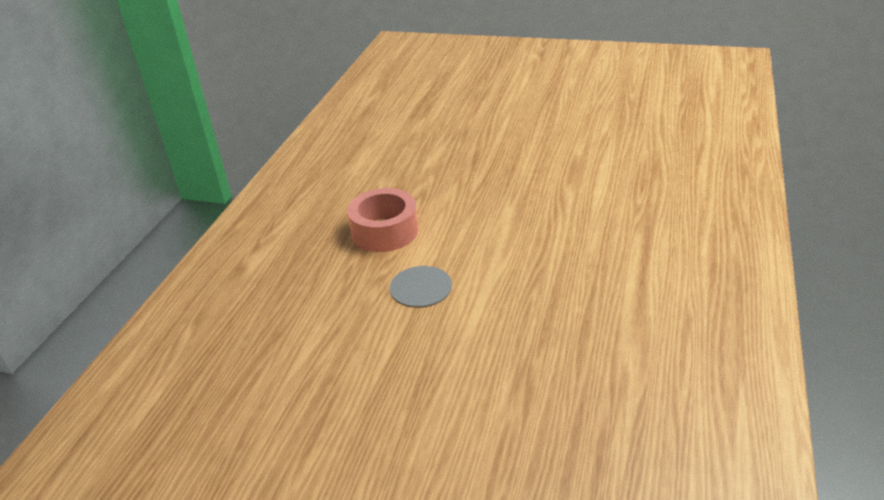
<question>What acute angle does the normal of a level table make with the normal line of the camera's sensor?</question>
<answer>53°</answer>
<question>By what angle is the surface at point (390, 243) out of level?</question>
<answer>90°</answer>
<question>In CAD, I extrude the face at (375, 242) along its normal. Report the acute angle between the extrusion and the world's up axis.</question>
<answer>90°</answer>
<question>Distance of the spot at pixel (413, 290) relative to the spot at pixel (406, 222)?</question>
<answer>124 millimeters</answer>
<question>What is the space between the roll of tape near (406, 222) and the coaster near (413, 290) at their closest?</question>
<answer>57 millimeters</answer>
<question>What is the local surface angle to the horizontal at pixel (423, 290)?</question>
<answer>0°</answer>
